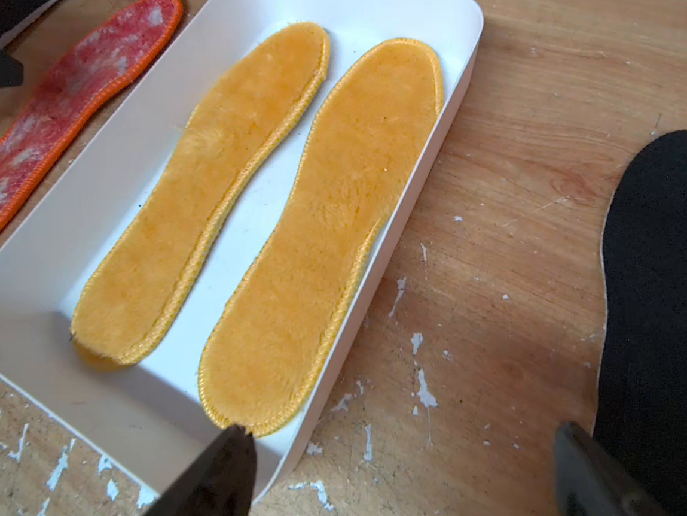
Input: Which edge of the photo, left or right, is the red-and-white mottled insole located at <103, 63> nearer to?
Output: Left.
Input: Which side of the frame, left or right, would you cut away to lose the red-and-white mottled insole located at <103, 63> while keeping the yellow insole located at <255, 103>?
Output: Left.
